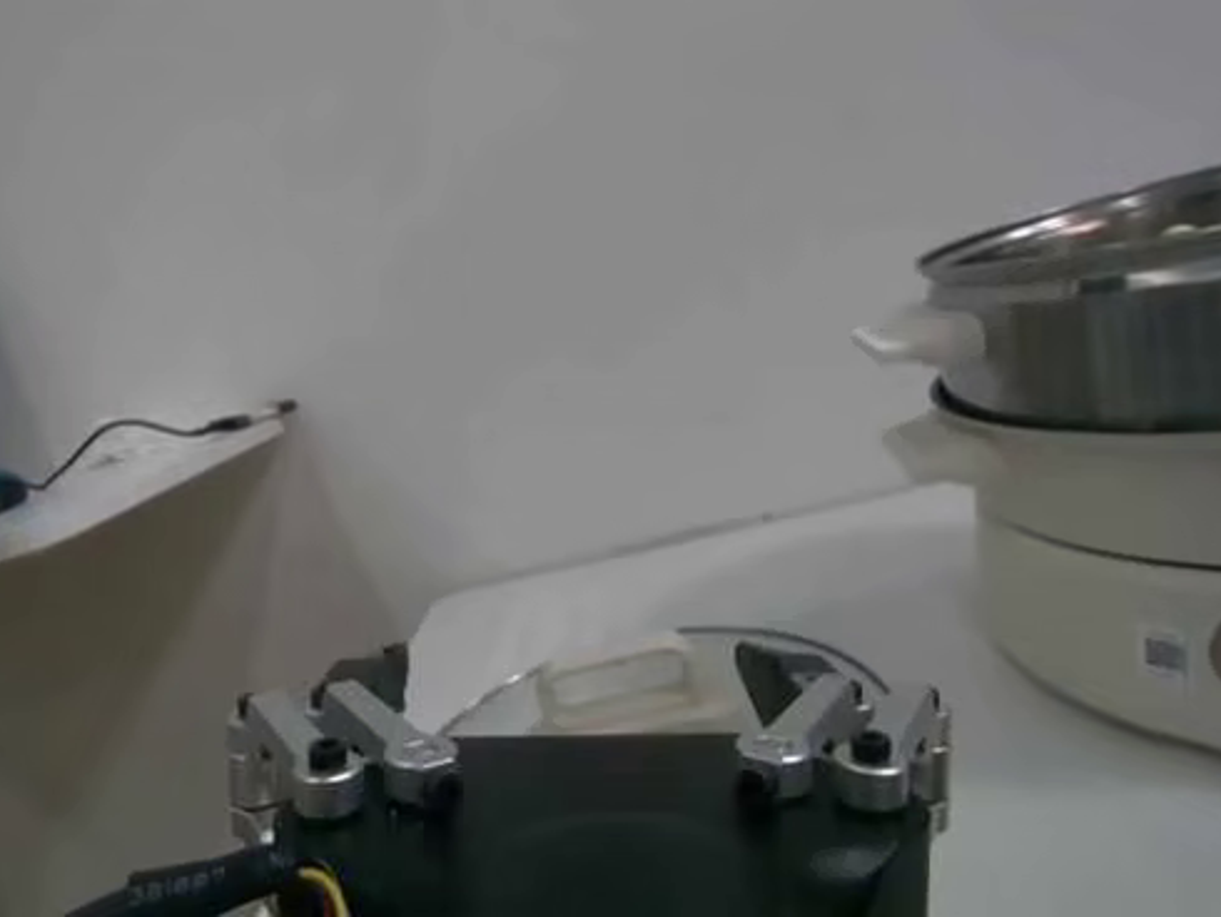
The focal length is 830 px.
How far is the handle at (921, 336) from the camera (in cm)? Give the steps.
Actual size ≈ 6.3 cm
Opposite edges: (856, 330), (985, 342)
Apparent size = √((985 - 856)² + (342 - 330)²) = 130 px
Depth = focal length × actual size / apparent size = 830 × 6.3 / 130 = 40.2 cm
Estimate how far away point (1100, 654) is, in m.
0.352
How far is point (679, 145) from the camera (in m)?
0.681
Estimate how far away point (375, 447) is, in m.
0.782
